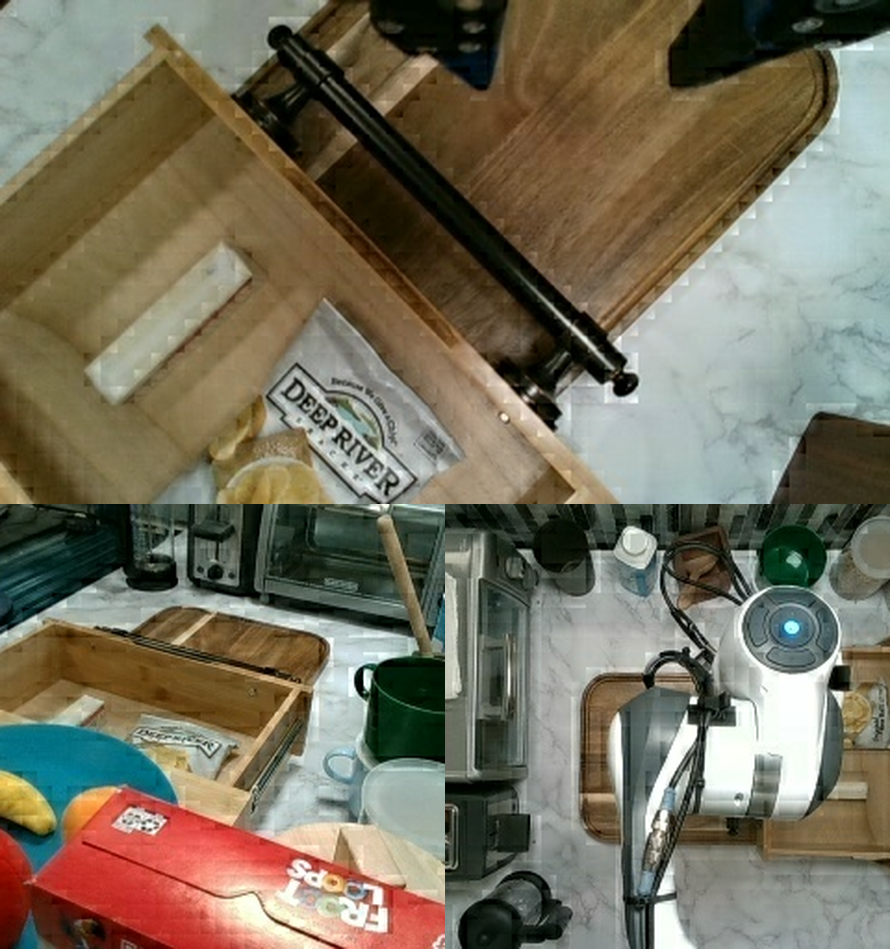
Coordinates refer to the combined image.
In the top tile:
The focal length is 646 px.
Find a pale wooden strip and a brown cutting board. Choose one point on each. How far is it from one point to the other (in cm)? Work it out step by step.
Pale wooden strip: at (166, 320), depth ~ 39.8 cm
Brown cutting board: at (641, 158), depth ~ 44.5 cm
Difference in the image plane ~ 32.2 cm
Depth difference = 44.5 - 39.8 = 4.7 cm
Total distance = sqrt(difference in the image plane**2 + depth difference**2) = sqrt(32.2**2 + 4.7**2) = 32.5 cm
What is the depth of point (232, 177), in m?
0.441
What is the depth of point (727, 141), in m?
0.443
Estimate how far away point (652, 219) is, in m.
0.439
